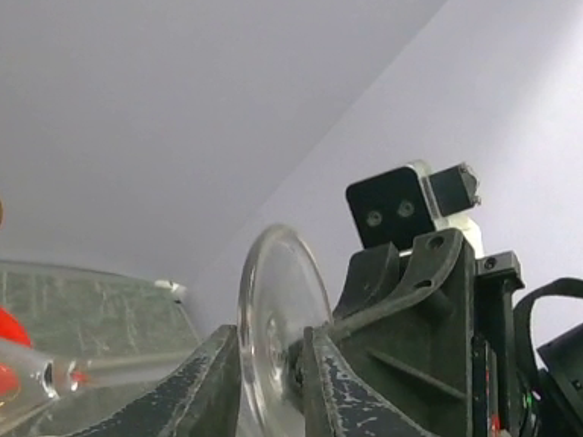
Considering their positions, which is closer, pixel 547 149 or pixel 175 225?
pixel 547 149

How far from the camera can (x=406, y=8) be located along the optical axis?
929mm

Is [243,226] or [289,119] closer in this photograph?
[289,119]

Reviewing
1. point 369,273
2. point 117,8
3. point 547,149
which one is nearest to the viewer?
point 369,273

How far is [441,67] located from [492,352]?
2.627ft

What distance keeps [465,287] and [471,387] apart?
4.3cm

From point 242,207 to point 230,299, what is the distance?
0.179 meters

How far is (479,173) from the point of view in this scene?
0.888 meters

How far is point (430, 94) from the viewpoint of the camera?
3.144 ft

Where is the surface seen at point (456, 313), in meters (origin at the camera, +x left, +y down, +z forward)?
(-0.064, 0.037, 0.229)

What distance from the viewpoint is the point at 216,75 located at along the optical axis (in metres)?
0.853

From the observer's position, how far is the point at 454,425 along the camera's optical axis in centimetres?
20.1

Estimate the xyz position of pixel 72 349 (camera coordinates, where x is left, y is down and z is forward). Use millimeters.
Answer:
(321, 192, 855)

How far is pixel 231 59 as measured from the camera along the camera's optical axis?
84.6 centimetres

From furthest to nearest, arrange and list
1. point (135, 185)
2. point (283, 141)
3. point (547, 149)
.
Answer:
1. point (283, 141)
2. point (135, 185)
3. point (547, 149)

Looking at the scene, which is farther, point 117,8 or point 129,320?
point 129,320

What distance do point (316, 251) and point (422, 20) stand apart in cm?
41.0

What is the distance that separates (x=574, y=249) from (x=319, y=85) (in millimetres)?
454

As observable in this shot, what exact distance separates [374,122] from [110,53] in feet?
1.467

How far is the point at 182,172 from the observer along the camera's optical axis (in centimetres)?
95.9

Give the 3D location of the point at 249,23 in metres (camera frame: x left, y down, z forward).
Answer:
(0.055, -0.259, 0.816)

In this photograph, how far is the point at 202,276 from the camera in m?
1.174

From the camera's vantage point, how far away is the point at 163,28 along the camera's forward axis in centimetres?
76.1
